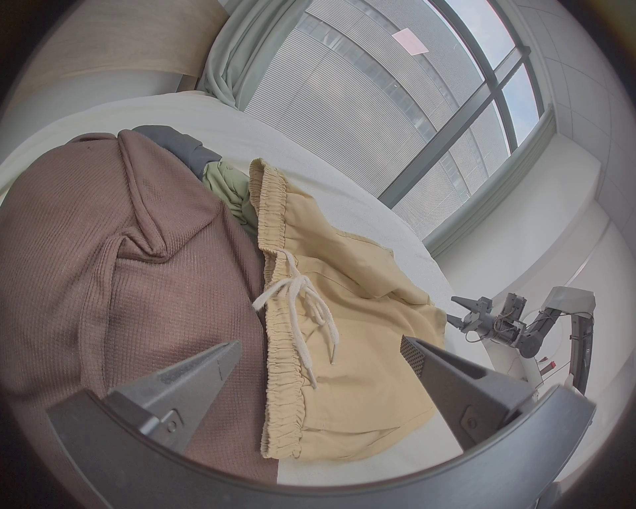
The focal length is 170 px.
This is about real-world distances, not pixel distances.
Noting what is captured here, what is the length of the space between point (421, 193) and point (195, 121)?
1665 millimetres

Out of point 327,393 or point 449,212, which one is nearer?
point 327,393

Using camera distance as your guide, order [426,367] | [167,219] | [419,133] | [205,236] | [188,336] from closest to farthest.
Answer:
[426,367]
[188,336]
[167,219]
[205,236]
[419,133]

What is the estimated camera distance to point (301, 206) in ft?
0.587

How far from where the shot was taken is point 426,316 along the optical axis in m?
0.321

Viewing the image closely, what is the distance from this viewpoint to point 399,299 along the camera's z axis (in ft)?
0.881

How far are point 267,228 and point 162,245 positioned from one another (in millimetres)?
100

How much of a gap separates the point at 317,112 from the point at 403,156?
0.774 meters

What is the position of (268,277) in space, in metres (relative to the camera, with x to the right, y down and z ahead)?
(-0.047, 0.023, 0.163)

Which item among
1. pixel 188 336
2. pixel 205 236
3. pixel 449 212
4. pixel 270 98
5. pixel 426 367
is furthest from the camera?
pixel 449 212

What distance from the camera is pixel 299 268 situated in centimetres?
18.4

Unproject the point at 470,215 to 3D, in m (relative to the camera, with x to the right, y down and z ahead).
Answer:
(1.604, -0.412, 1.406)

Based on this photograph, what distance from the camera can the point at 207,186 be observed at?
0.179 meters

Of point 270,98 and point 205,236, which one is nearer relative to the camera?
point 205,236

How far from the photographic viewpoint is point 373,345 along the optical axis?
0.217m

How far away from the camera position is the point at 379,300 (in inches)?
9.46

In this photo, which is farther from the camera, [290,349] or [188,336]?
[290,349]

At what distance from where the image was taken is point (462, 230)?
60.13 inches

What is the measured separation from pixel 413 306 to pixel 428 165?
136.3cm

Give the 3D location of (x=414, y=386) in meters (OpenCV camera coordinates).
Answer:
(0.153, 0.207, 0.206)

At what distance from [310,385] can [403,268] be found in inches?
19.01

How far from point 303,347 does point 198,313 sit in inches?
3.50

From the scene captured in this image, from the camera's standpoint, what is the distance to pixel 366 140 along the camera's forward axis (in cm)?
109.7
